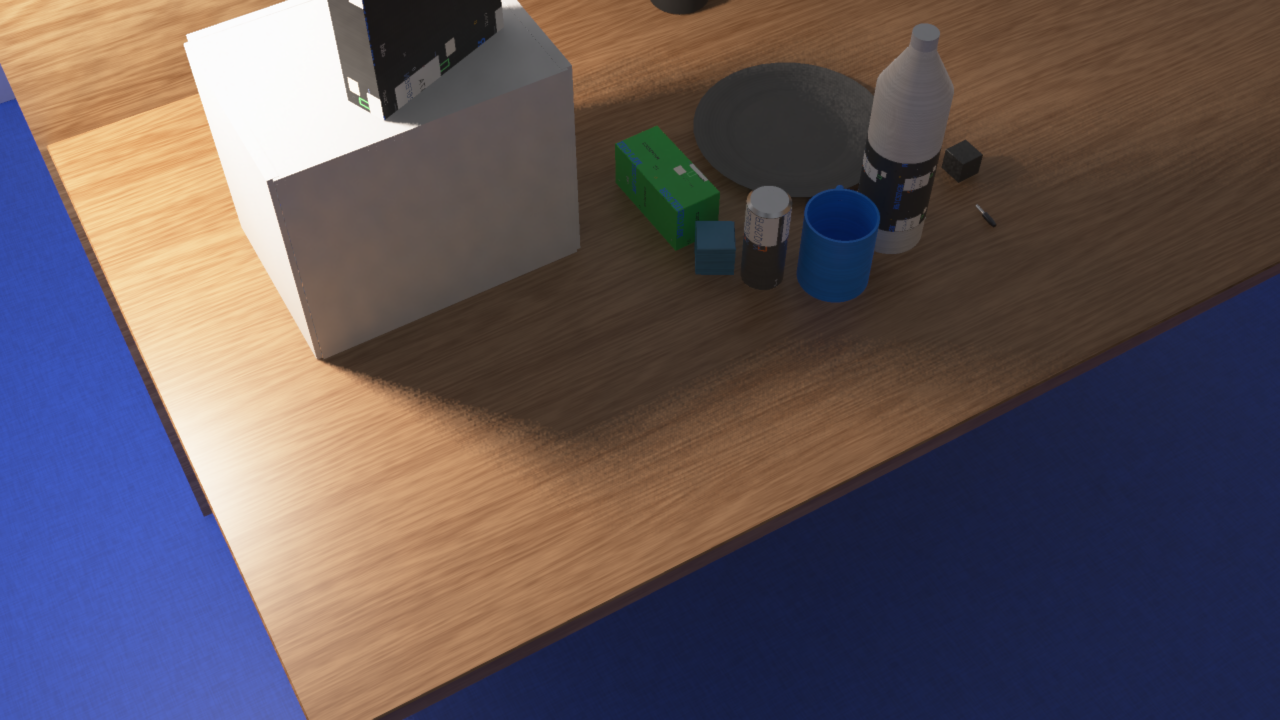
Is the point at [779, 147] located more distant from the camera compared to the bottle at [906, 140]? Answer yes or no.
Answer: yes
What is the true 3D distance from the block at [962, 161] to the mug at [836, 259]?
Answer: 0.28 metres
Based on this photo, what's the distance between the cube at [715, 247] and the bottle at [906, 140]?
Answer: 0.26 metres
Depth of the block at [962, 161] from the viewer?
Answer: 1.83 metres
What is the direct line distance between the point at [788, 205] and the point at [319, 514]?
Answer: 0.63 metres
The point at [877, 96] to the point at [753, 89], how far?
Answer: 0.36 metres
